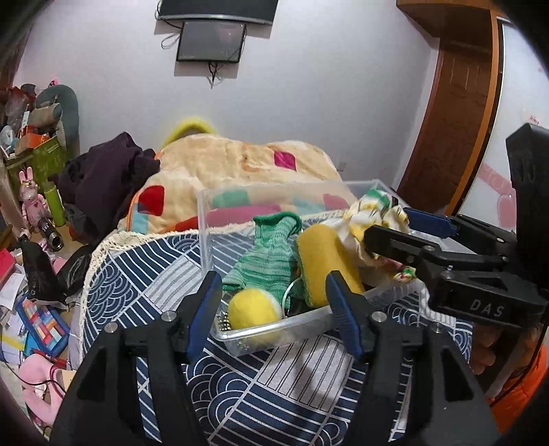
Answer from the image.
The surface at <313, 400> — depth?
Roughly 13.0 centimeters from the viewpoint.
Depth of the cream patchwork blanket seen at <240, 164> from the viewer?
Somewhere near 64.6 centimeters.
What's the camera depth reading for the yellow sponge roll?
14.7 centimeters or so.
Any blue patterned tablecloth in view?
yes
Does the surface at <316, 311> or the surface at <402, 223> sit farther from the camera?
The surface at <402, 223> is the farther one.
